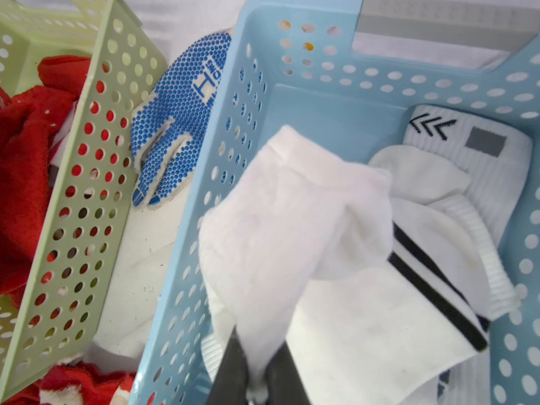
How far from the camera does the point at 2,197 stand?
0.594ft

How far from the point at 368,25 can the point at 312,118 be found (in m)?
0.081

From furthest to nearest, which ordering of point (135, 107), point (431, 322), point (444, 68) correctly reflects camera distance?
1. point (135, 107)
2. point (444, 68)
3. point (431, 322)

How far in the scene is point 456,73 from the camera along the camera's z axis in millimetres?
156

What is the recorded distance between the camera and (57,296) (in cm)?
18.5

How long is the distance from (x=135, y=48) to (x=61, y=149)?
0.340ft

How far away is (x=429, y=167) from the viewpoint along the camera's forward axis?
183 mm

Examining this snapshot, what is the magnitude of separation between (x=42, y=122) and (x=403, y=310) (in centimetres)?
28.8

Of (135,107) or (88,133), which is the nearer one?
(88,133)

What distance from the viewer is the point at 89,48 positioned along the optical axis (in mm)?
254

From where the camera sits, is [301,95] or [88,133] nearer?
[88,133]

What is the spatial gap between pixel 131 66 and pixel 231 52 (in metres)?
0.111

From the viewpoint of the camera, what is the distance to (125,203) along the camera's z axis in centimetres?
23.0

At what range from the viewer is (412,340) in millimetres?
130

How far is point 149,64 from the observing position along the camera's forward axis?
0.215 m

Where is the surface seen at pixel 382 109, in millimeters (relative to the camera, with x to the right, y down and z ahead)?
(89, -70, 205)

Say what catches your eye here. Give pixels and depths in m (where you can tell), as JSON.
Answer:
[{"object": "limp white sock", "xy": [288, 214]}, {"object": "blue basket", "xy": [307, 5], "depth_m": 0.134}]

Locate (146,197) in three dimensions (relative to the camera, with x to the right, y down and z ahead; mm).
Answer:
(-112, -5, 219)
